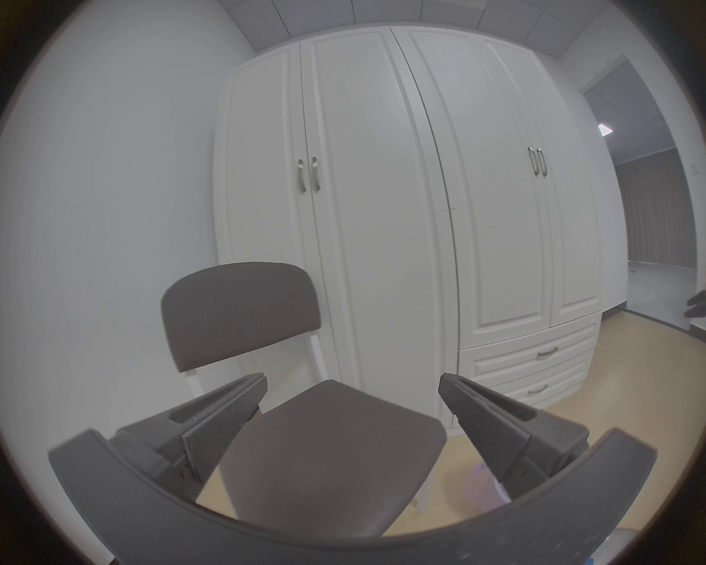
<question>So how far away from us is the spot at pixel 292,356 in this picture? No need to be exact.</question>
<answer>63 cm</answer>
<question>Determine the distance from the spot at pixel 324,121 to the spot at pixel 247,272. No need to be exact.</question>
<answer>53 cm</answer>
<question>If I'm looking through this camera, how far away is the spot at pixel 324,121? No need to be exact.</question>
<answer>50 cm</answer>
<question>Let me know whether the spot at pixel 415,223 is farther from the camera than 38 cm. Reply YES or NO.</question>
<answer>YES</answer>
